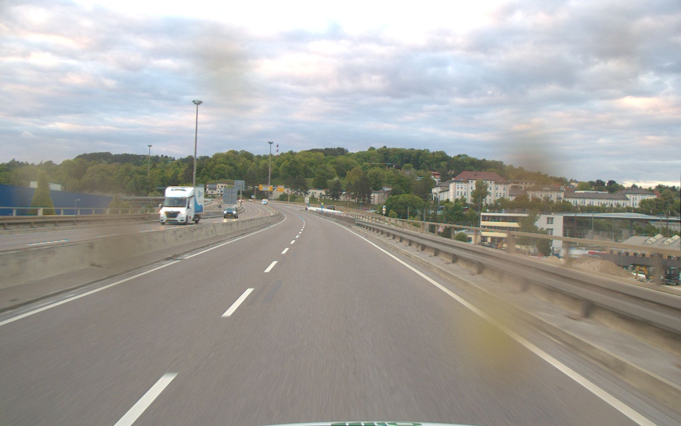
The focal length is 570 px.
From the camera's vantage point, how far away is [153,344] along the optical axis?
6594 mm

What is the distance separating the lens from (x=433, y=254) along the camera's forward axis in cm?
1837

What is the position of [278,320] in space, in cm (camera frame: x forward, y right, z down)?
(805, -95, 148)

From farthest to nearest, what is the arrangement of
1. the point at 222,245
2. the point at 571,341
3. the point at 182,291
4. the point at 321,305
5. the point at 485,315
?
the point at 222,245, the point at 182,291, the point at 321,305, the point at 485,315, the point at 571,341

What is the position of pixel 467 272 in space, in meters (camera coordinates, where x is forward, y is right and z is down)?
(13.02, 2.76, 1.36)

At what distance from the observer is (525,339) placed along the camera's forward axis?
7.03m

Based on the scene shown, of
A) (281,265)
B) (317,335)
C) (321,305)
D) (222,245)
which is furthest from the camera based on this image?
(222,245)

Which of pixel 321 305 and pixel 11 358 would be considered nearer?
pixel 11 358

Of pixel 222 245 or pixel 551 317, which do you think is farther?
pixel 222 245

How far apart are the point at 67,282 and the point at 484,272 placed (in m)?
8.56

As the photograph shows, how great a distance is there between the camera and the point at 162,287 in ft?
37.6

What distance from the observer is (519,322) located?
8087 mm

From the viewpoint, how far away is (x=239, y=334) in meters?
7.24

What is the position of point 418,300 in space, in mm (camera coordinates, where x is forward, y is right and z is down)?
(10117, 1280, 1529)

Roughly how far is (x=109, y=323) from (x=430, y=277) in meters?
7.60

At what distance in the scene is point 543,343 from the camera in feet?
22.2

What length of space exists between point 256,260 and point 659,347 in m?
13.1

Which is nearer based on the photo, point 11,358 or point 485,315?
point 11,358

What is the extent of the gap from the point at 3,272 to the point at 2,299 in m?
0.85

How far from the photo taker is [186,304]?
9.36m

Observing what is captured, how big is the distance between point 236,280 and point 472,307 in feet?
18.3

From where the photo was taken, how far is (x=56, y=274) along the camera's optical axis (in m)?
11.5

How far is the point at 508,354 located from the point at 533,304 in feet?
7.79
